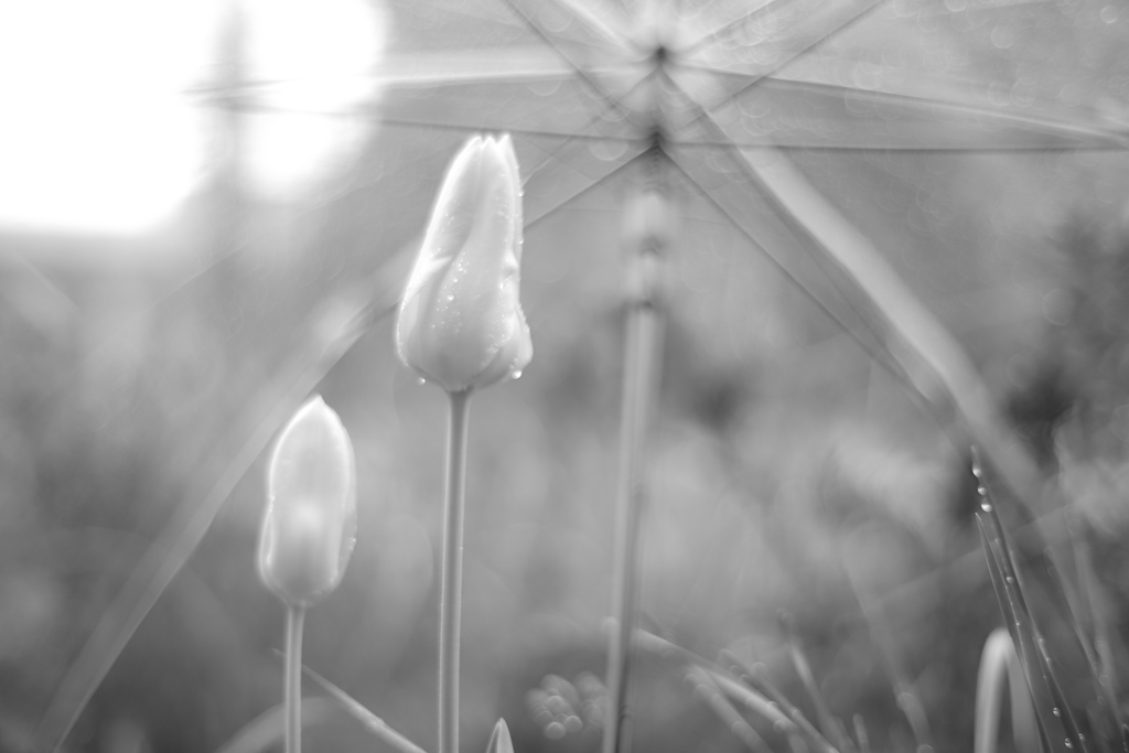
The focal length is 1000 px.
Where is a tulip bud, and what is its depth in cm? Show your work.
Pixel: (469, 276)
Opposite edges: (455, 390), (486, 138)
Span in the image = √((486 - 455)² + (390 - 138)²) = 254 px
Actual span ≈ 6.0 cm
Depth = focal length × actual span / span in the image = 1000 × 6.0 / 254 = 23.6 cm
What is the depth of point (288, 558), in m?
0.248
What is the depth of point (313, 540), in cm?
25.0
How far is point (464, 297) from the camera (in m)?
0.236
